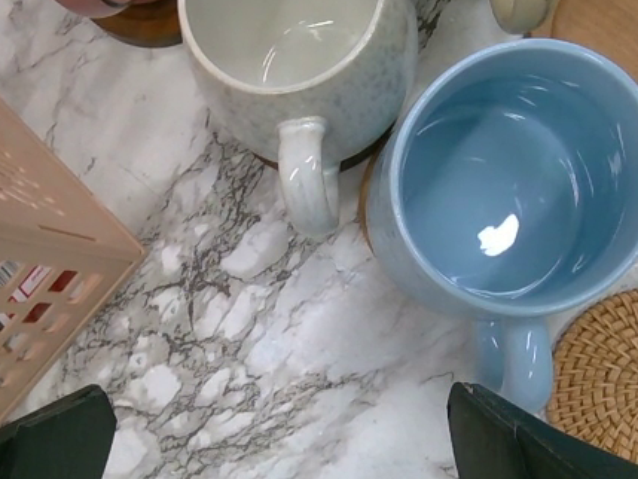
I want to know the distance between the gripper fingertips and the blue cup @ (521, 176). approx. 17.9 cm
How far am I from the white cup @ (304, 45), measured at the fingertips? approx. 20.4 cm
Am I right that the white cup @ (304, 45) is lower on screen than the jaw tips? no
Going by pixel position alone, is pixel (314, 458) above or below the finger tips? below
